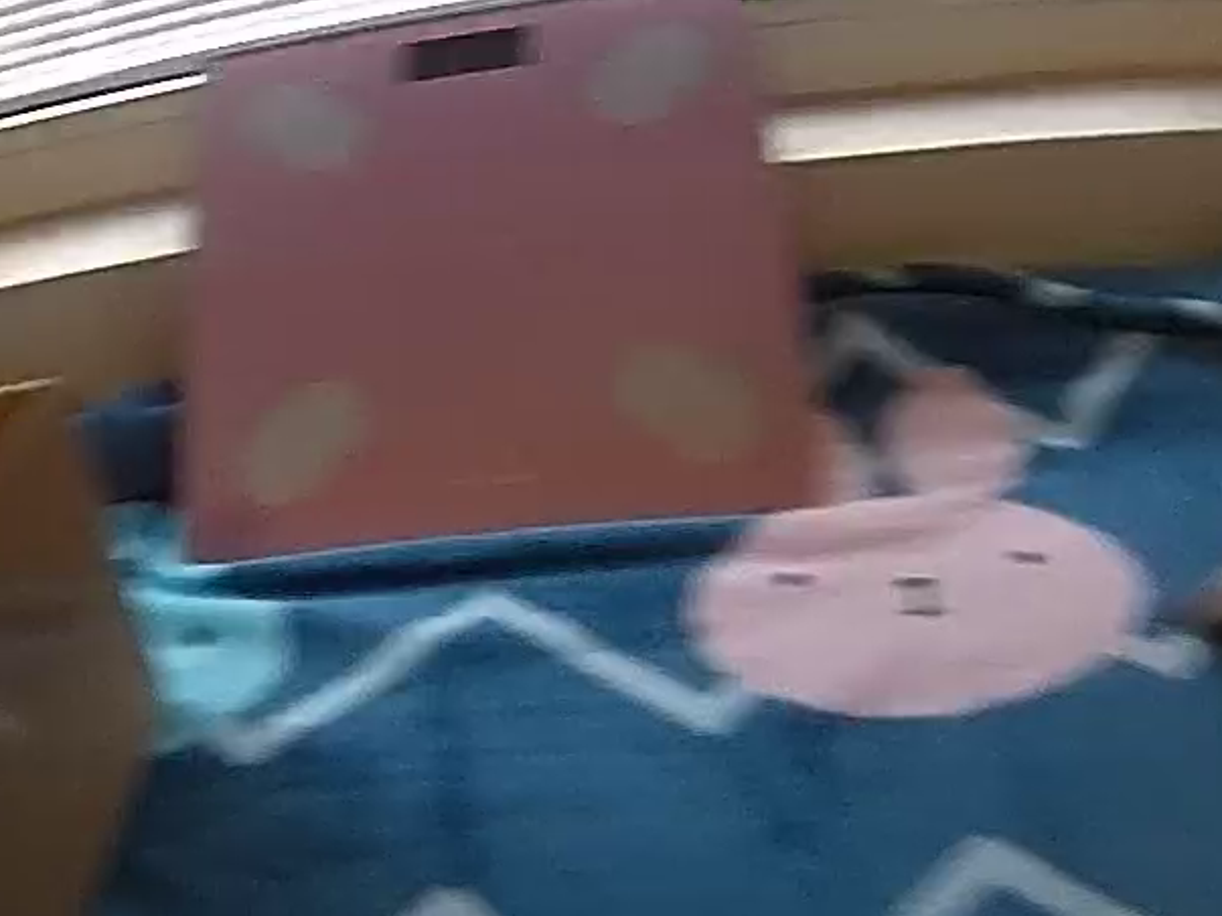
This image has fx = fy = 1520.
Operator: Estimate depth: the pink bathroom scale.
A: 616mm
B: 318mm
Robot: A
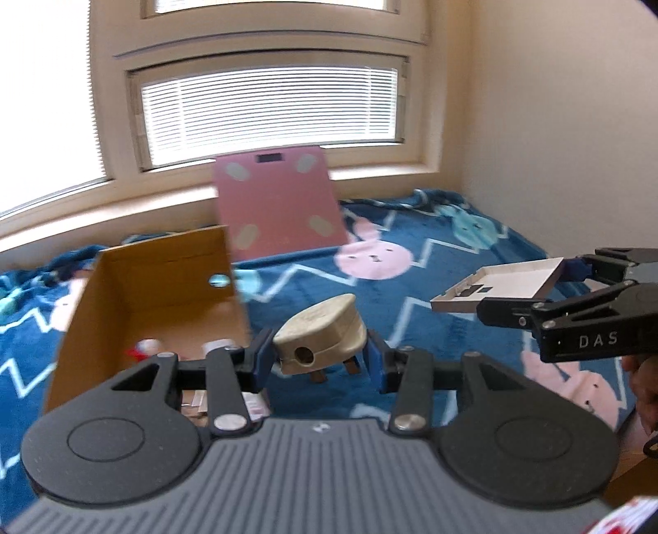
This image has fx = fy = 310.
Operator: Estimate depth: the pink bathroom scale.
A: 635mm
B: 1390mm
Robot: A
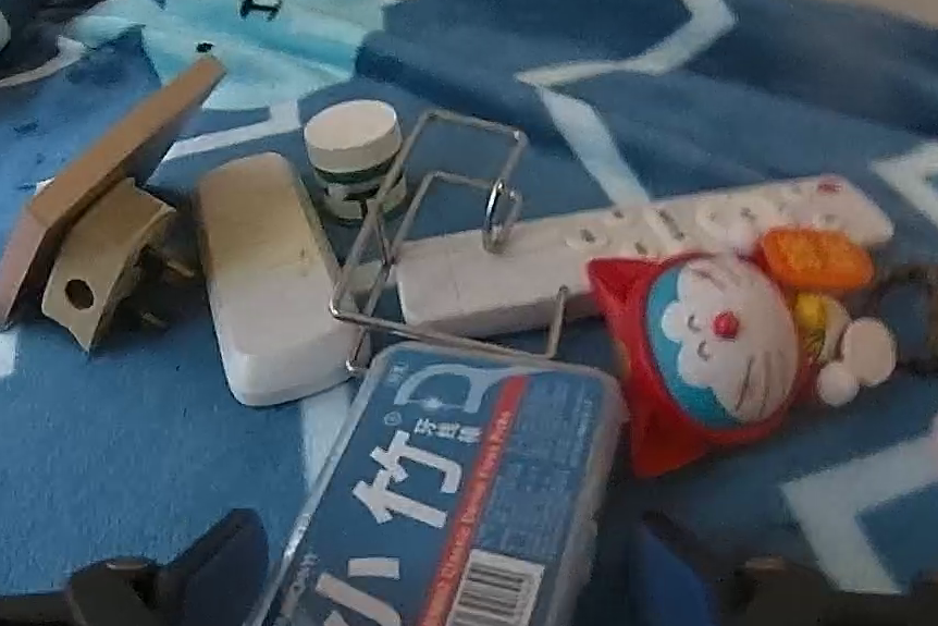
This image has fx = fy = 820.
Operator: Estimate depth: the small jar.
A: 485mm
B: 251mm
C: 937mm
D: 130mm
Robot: B
